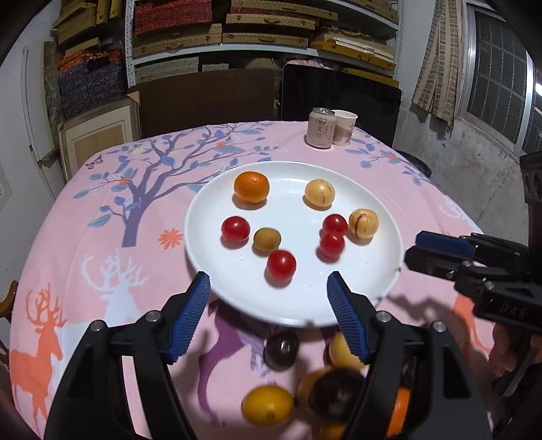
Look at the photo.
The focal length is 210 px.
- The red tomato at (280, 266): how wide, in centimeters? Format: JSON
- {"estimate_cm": 2.8}
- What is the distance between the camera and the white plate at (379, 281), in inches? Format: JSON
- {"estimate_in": 7.4}
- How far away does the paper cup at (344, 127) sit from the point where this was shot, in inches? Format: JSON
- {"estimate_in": 17.8}
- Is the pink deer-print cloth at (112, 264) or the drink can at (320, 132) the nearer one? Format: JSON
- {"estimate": "pink deer-print cloth"}
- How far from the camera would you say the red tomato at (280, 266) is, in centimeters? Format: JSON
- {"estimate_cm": 18.6}
